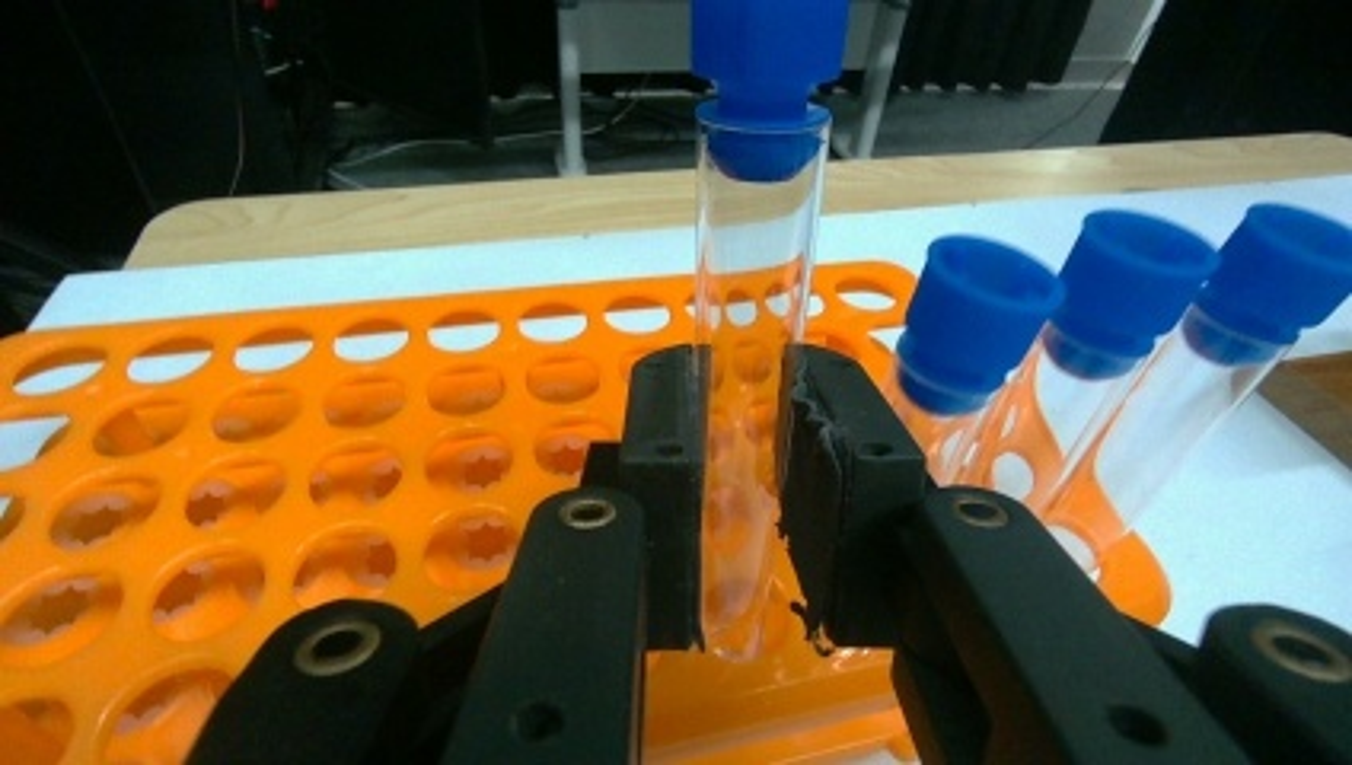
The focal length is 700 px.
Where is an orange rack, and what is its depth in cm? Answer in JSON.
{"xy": [269, 463], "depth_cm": 14.4}
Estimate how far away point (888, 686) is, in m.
0.103
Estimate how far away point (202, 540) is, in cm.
12.8
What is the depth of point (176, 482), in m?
0.137
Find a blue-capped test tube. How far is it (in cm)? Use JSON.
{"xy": [1280, 285], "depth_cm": 9.1}
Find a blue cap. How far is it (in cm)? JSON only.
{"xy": [986, 294], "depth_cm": 7.9}
